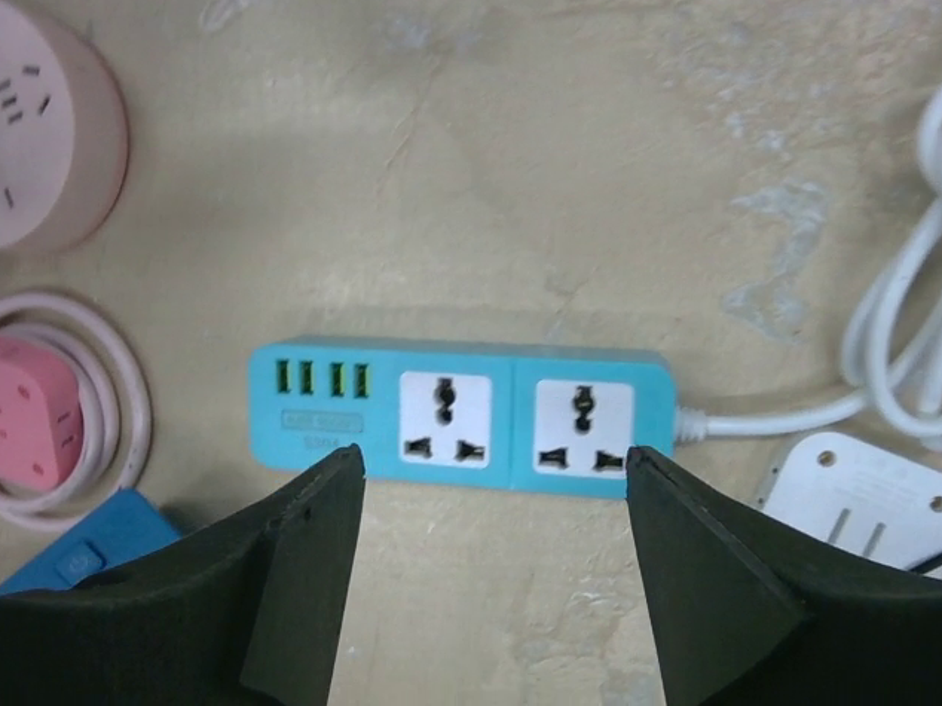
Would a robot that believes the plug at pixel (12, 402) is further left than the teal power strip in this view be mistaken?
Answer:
no
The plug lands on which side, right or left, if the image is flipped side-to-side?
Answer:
right
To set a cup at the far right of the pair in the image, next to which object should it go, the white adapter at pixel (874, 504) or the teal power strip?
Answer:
the white adapter
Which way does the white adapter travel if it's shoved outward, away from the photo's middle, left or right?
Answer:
right
